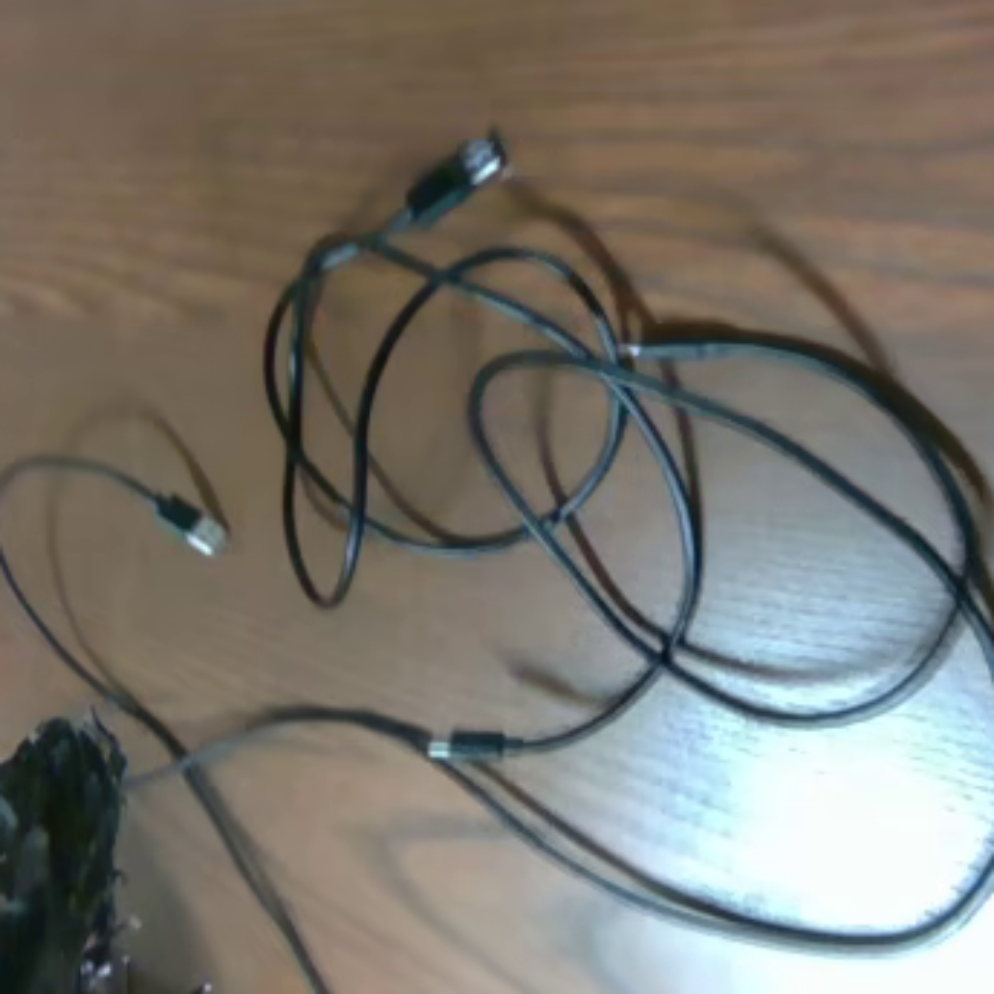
the small plug at pixel (186, 518) approach depth from the gripper tips - 290 millimeters
sideways move to the small plug at pixel (186, 518) - left 165 millimeters
